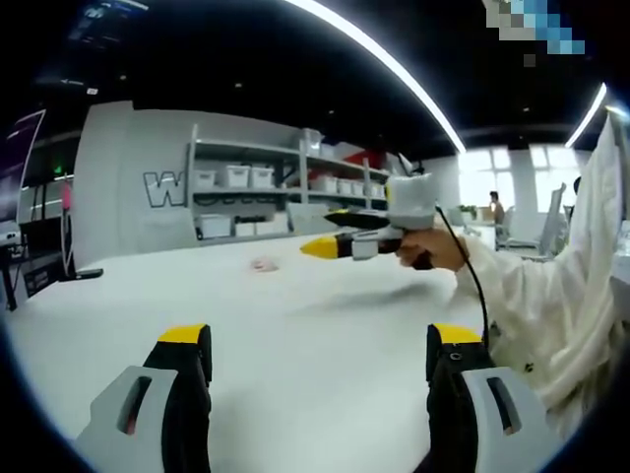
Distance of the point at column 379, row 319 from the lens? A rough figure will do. Approx. 23 centimeters.
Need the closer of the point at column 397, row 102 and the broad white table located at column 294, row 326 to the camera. The broad white table located at column 294, row 326.
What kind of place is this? An office or lab workspace
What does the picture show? A wide-angle gripper view of a person holding a yellow-tipped gripper over a white table in a room with storage shelves.
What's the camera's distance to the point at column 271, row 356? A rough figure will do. Approx. 17 centimeters.
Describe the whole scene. A person in a white long-sleeved top holds a hand-held gripper with yellow tips over a white table, near a small pinkish object. The two jaws of the camera's own gripper, also tipped in yellow, show at the bottom. Behind are shelves of white bins, a bright window area with someone in the distance, and a dark ceiling with strip lights.
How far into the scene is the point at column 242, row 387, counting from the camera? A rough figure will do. Approx. 12 centimeters.
